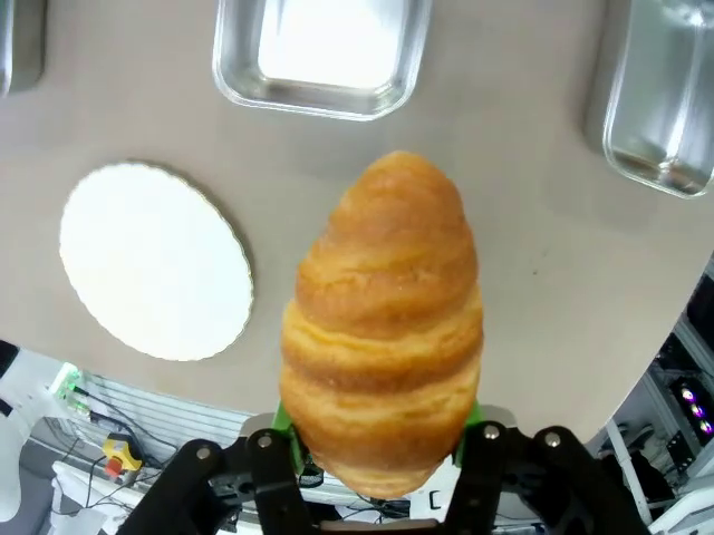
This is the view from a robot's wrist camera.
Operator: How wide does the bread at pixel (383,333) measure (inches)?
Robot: 2.1 in
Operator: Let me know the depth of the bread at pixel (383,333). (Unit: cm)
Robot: 9.2 cm
